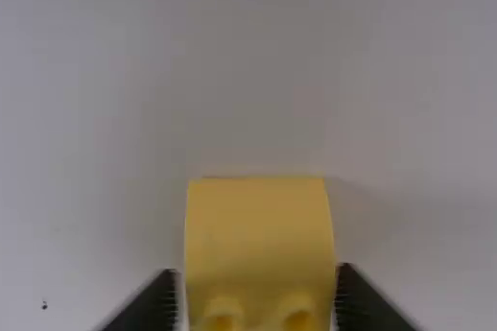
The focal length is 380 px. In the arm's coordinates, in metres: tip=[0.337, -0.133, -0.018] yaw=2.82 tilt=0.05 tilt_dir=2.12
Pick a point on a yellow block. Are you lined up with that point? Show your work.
Yellow block: pixel (259, 228)
Where the gripper would land: (257, 287)
Gap right in the image ≈ 0.000 m
Gap up in the image ≈ 0.024 m
Image right, in the arm's axes = (cos(yaw), sin(yaw)) = (cos(2.82), sin(2.82)) = (-0.949, 0.316)
Image up, in the arm's axes = (-sin(yaw), cos(yaw)) = (-0.316, -0.949)
Move = gap right × image right + gap up × image up = 0.000 × (-0.949, 0.316) + 0.024 × (-0.316, -0.949) = (-0.008, -0.023) m
Target = tip + move = (0.337, -0.133) + (-0.008, -0.023) = (0.329, -0.156) m
Length of the move = √((-0.008)² + (-0.023)²) = 0.024 m
Lined up (within 0.02 m)? 0.024 ≥ 0.02, so no
